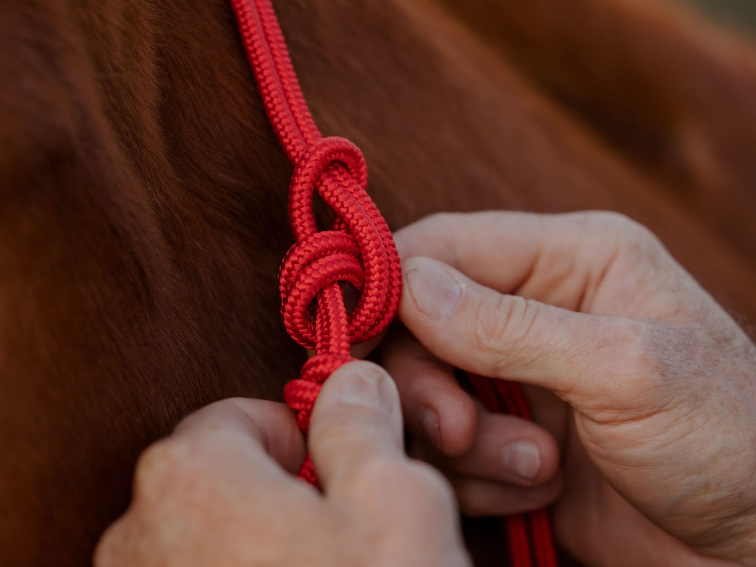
Operator: I'd like the distance from the camera to the decorative rope knot at x=335, y=266. Use centimeters.
Robot: ~35 centimeters.
Operator: What's the physical length of the decorative rope knot at x=335, y=266 (centimeters)?
Robot: ~8 centimeters.
Operator: Would the decorative rope knot at x=335, y=266 make it through a 5 centimeters-wide passage?
Robot: Yes.
